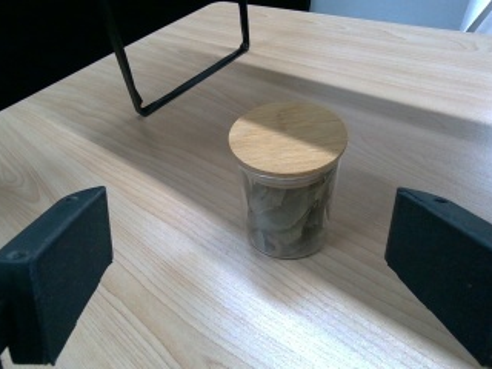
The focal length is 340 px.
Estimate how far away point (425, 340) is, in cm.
18.3
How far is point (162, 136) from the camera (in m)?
0.357
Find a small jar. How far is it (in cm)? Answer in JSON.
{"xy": [289, 180], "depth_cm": 17.7}
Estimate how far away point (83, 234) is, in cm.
8.0
